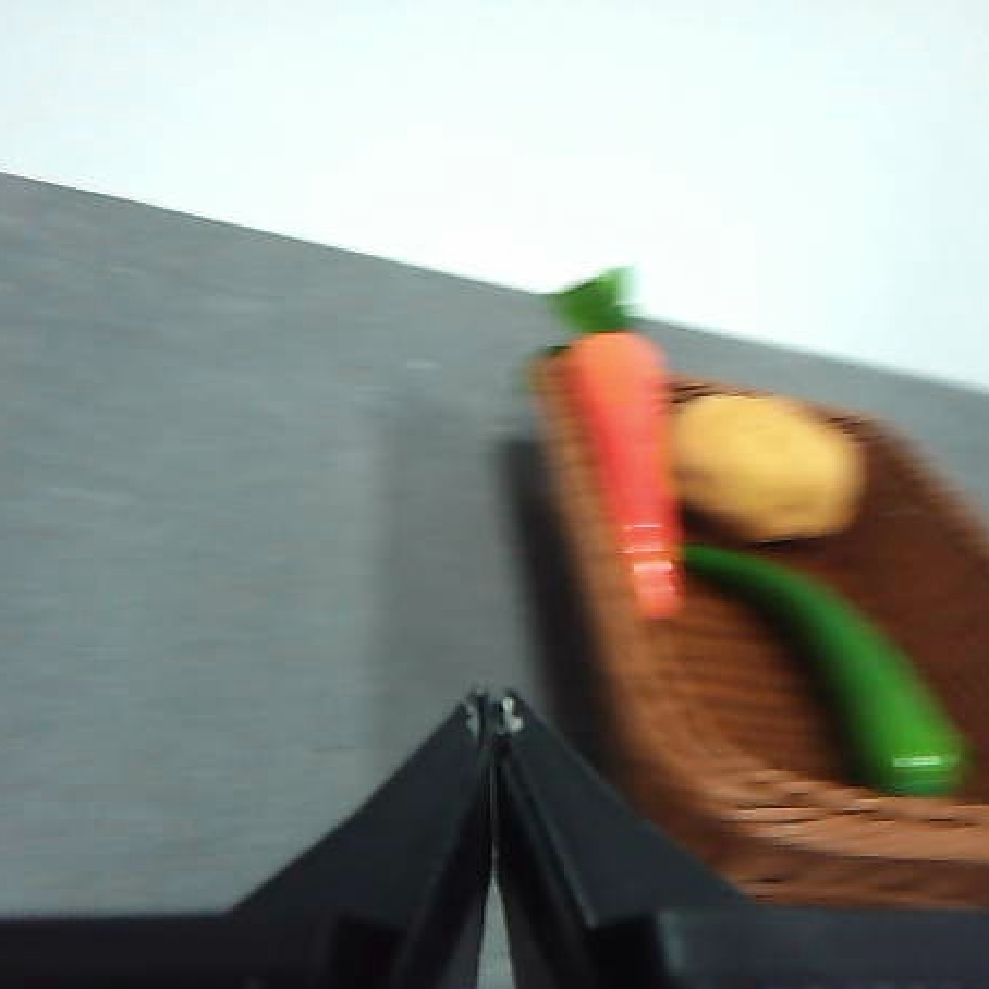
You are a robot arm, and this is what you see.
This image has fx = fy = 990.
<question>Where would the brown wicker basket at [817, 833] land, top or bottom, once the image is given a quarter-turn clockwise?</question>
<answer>Bottom.</answer>
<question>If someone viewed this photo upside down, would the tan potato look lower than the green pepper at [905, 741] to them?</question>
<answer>Yes.</answer>
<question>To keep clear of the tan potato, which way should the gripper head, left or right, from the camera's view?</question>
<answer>Left.</answer>
